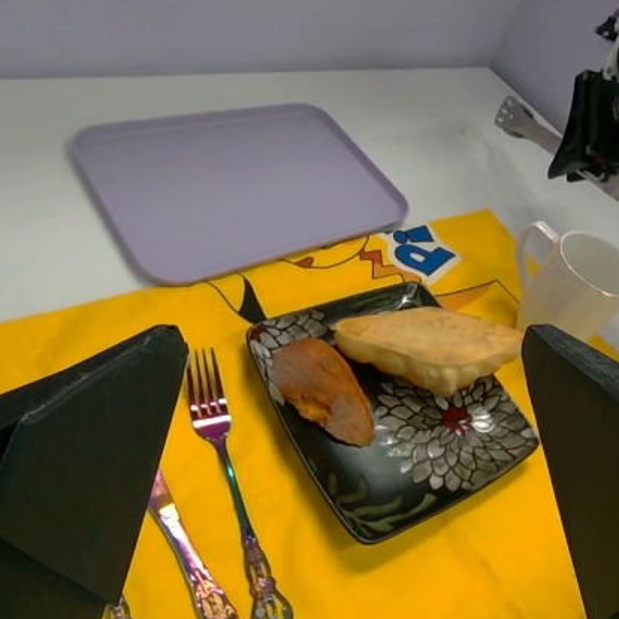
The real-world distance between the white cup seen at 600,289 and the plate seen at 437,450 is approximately 8 inches.
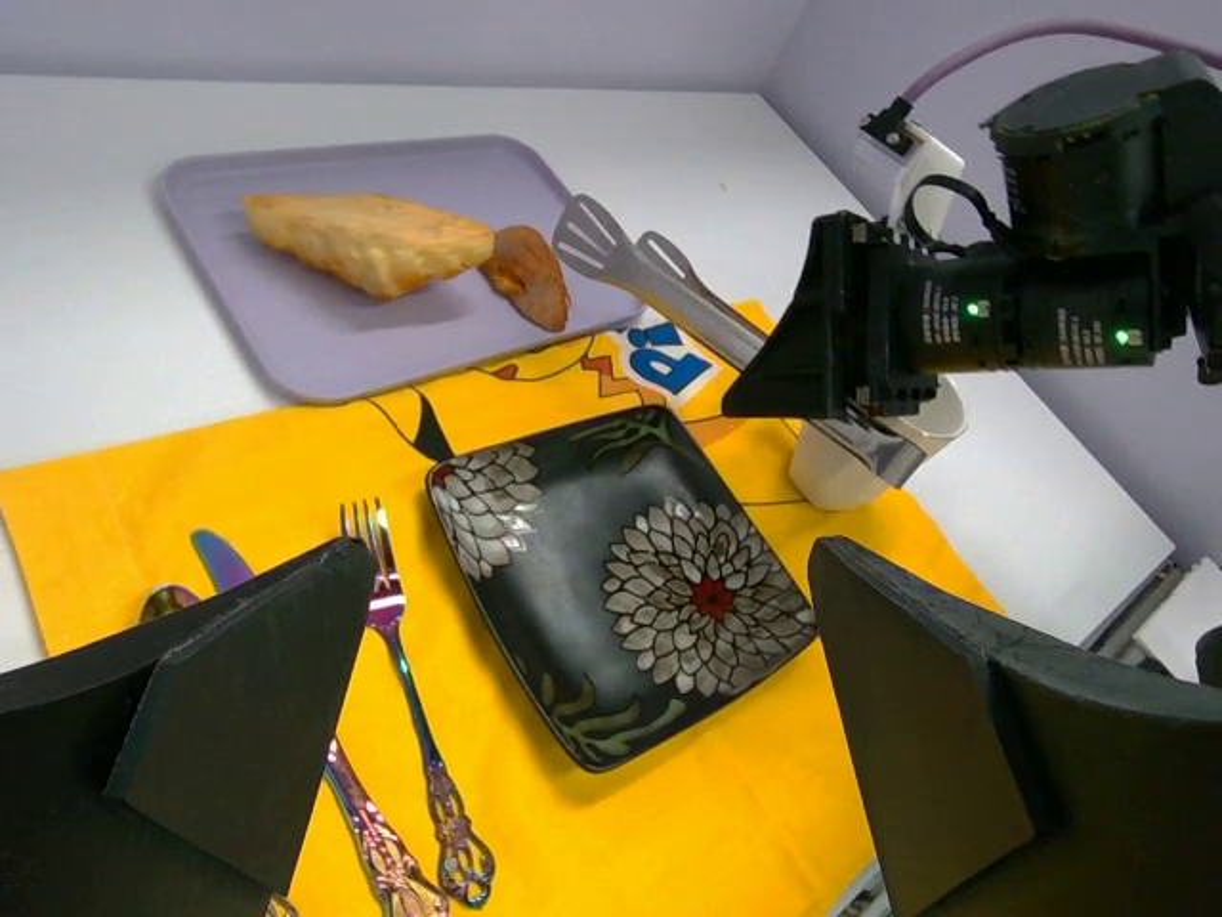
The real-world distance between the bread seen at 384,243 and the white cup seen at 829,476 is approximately 13 inches.
